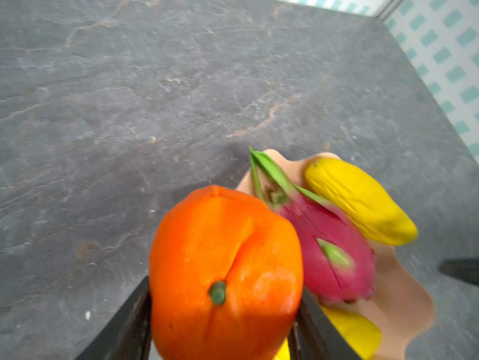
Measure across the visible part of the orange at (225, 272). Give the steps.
Actual span ≈ 6.0 cm
Edges: (149, 272), (302, 272)
Span in pixels = 302 − 149 = 153 px
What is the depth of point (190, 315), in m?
0.07
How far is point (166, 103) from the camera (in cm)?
29.9
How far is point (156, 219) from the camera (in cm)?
23.8
